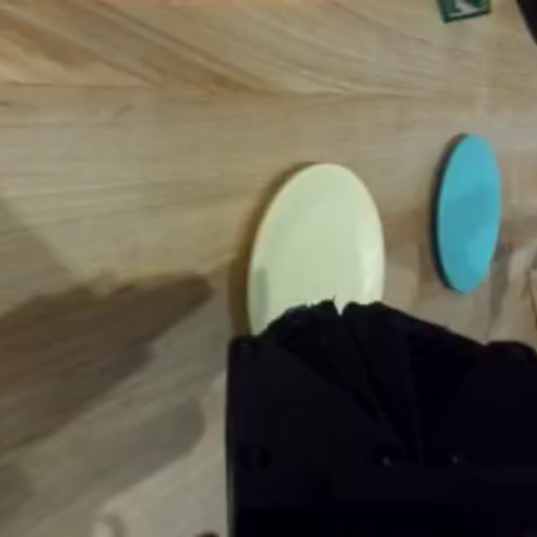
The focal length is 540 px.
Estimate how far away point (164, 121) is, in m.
0.200
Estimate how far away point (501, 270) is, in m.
0.485
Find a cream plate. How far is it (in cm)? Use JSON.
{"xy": [316, 261], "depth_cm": 27.5}
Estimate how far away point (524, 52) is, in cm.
47.5
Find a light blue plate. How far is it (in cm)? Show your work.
Position in the image: (469, 188)
Endpoints: (458, 289), (477, 136)
Span in pixels = √((477 - 458)² + (289 - 136)²) = 154 px
Actual span ≈ 11.2 cm
Distance = focal length × actual span / span in pixels = 540 × 11.2 / 154 = 39.3 cm
